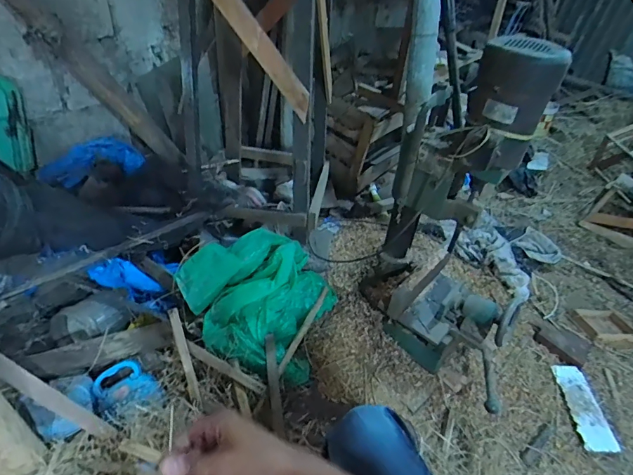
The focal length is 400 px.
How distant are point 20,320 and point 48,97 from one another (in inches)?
24.83

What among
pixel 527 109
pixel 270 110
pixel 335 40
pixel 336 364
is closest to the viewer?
pixel 527 109

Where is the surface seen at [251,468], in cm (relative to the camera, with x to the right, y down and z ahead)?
(-5.8, 20.6, 35.8)

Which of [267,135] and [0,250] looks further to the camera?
[267,135]

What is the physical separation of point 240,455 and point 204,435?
0.155ft

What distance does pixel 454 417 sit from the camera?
97.5 centimetres

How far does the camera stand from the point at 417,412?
37.57 inches

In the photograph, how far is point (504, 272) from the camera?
4.390 ft

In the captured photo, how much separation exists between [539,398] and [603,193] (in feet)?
3.927

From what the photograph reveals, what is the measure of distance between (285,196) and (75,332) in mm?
780

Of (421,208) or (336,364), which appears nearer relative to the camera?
(421,208)

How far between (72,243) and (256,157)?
2.623 feet

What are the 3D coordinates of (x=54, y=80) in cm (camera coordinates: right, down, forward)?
(-75.3, -45.1, 115.4)

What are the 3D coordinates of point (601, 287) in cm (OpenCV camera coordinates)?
(103.3, 18.2, 145.7)

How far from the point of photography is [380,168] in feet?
5.559

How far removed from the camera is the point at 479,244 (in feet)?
4.520

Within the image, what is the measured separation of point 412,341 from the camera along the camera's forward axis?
39.64 inches

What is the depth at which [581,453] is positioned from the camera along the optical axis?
0.949 metres

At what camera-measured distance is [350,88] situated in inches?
57.90

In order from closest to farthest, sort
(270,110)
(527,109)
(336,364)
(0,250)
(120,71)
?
(527,109), (0,250), (336,364), (120,71), (270,110)

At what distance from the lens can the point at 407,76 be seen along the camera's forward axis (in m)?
1.326

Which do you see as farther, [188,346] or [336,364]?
[336,364]

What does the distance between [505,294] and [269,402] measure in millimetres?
808
